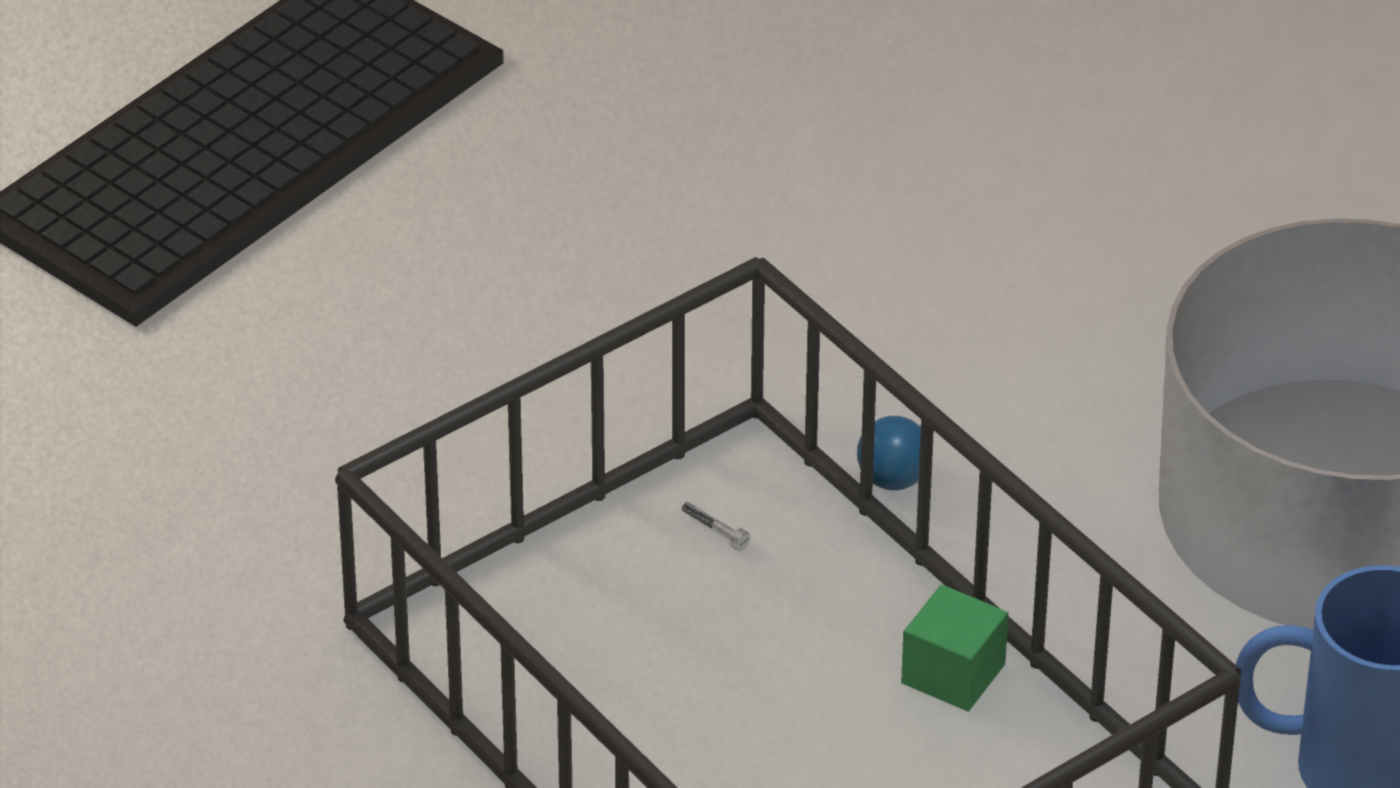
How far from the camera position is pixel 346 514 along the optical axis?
2.702m

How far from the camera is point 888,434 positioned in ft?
9.224

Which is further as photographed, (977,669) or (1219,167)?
(1219,167)

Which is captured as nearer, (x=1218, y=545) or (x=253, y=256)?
(x=1218, y=545)

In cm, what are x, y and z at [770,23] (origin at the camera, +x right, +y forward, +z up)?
(4.1, 312.4, 21.7)

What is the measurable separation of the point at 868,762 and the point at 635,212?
17.31 inches

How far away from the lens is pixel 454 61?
3071 mm

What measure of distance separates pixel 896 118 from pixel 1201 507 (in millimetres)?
404

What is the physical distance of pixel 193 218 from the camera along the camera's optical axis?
2.972 meters

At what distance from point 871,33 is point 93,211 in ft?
1.557

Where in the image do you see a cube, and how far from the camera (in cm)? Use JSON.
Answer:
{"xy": [954, 647], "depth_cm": 269.6}

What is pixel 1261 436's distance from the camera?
2862 mm

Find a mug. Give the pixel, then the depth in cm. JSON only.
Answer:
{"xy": [1341, 683], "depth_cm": 261.1}

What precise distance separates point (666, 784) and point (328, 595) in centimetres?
31.7

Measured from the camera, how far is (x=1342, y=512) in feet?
8.844

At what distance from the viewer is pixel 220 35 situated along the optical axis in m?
3.114

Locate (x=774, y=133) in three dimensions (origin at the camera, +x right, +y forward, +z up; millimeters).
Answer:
(43, 3051, 149)

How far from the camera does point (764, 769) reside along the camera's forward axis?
268.8 centimetres
